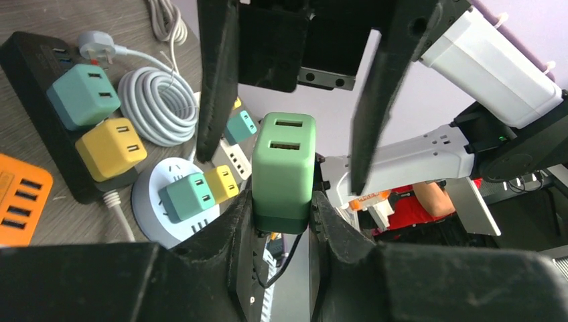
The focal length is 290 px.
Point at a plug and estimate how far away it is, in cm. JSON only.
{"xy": [109, 147], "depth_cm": 23.5}
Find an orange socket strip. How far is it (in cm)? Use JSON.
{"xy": [26, 181], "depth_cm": 20.6}
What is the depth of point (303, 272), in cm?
57.4
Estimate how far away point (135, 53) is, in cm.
36.3
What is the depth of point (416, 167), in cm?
38.5
